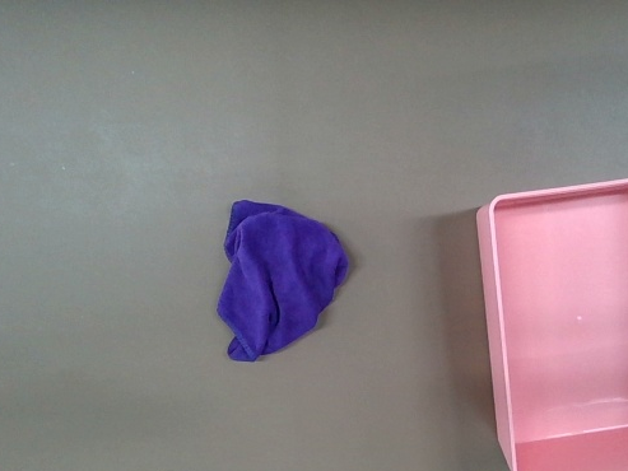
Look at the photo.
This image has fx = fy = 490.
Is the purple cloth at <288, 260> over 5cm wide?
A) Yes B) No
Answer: A) Yes
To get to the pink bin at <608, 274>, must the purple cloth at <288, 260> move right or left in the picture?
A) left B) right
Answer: B) right
